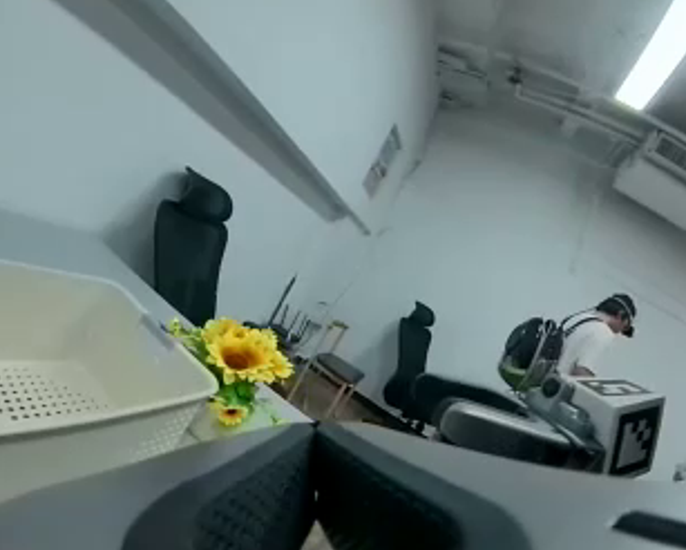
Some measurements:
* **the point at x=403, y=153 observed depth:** 271.8 centimetres
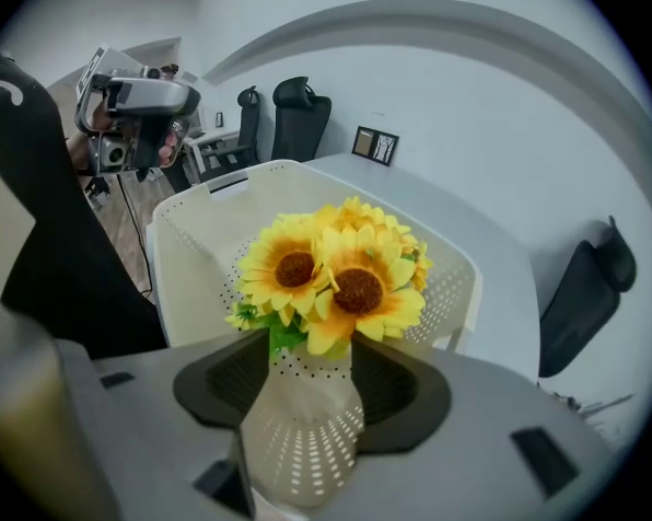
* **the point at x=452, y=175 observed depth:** 55.7 centimetres
